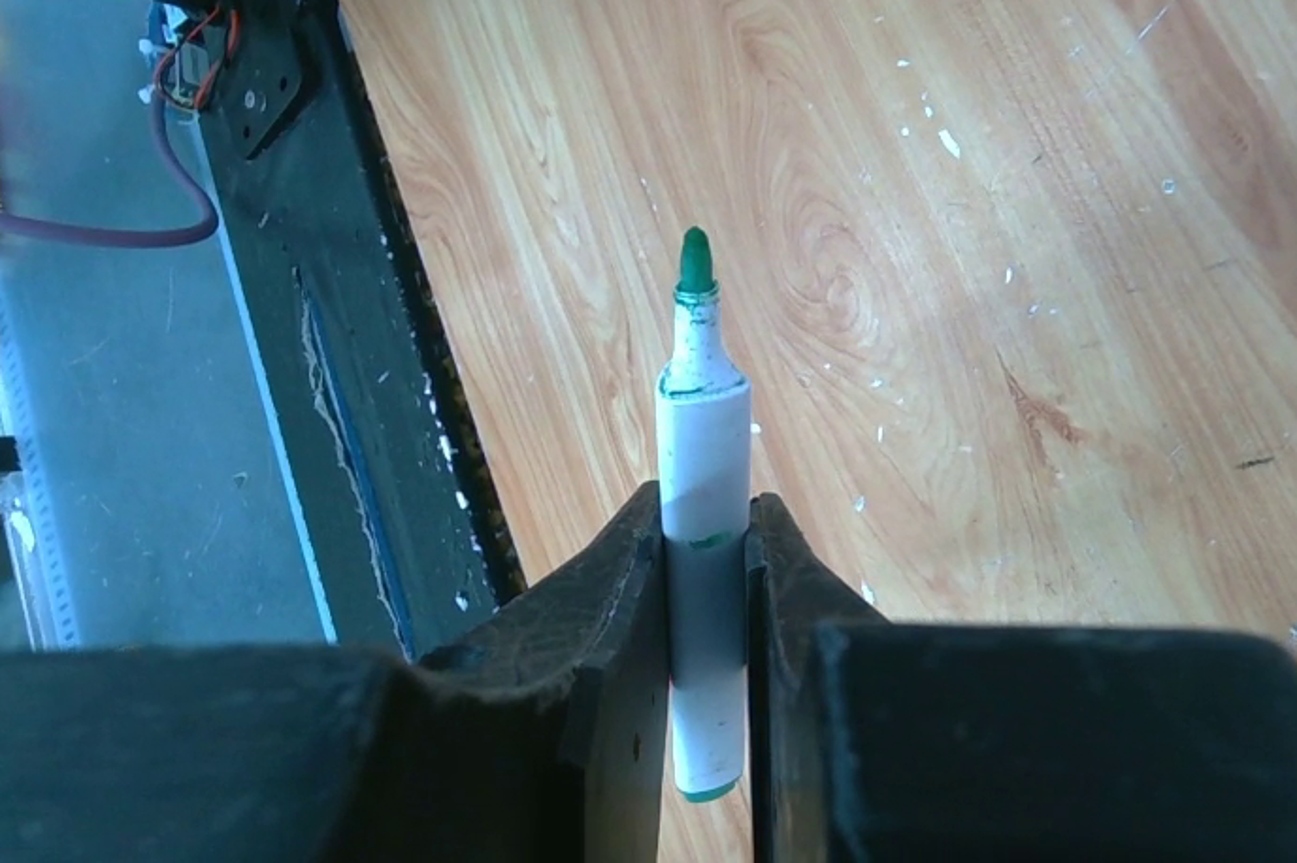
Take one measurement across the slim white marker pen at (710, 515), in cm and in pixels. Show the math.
True span ≈ 1.2 cm
Opposite edges: (662, 515), (747, 515)
Span in pixels = 747 - 662 = 85 px
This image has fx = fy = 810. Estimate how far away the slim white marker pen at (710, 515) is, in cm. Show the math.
Depth = focal length × true span / span in pixels = 810 × 1.2 / 85 = 11.4 cm
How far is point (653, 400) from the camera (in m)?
0.27
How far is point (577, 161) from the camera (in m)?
0.28
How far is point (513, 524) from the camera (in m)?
0.31
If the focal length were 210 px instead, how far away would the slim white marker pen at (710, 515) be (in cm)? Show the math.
Depth = focal length × true span / span in pixels = 210 × 1.2 / 85 = 3.0 cm
